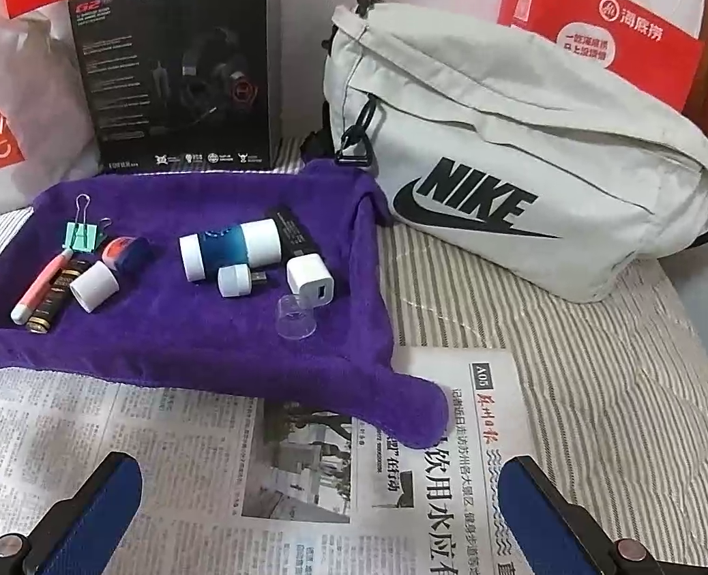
nearer the camera, the surface at (223,40) or the surface at (187,322) ... surface at (187,322)
the surface at (374,125) z distance from camera (inches) ... 13
camera range to the surface at (432,67) (inches) ... 12
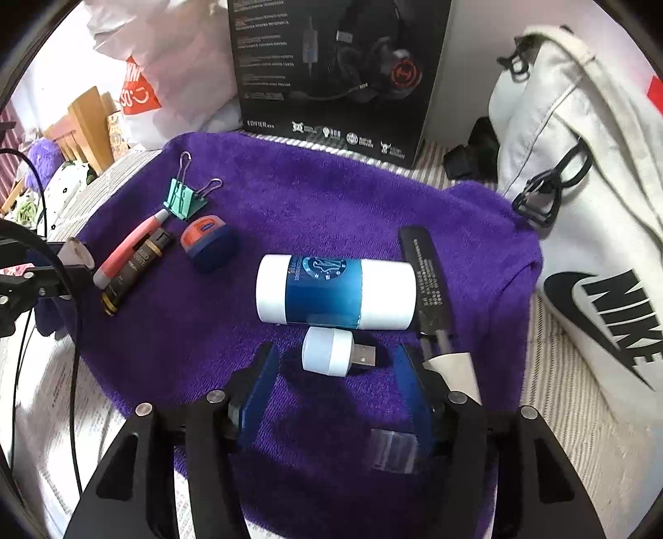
nearer the camera, the surface at (137,183) or the surface at (282,453) ... surface at (282,453)
the surface at (337,101) z distance from camera (inches) ... 8
camera range to the surface at (299,302) (inches) ... 4
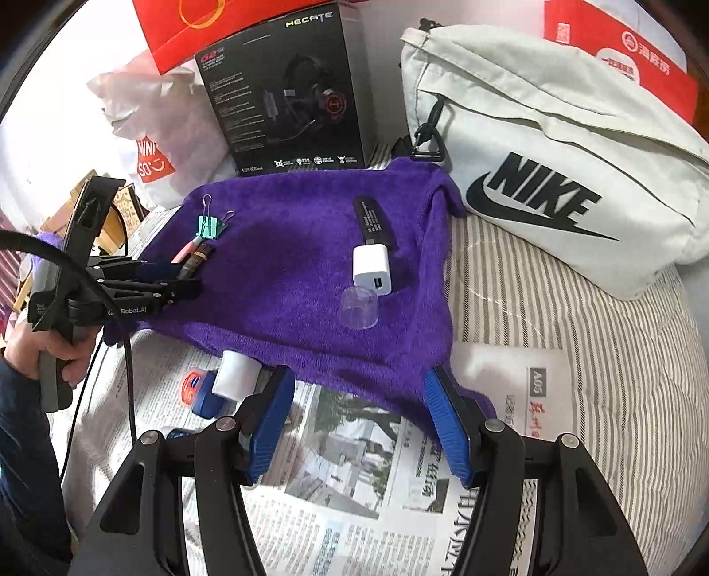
nearer the camera, the surface at (329,300) or the surface at (482,519) ... surface at (482,519)
the surface at (185,114) z distance from camera (inches) ... 10
camera range to the surface at (532,331) (inches) ... 7
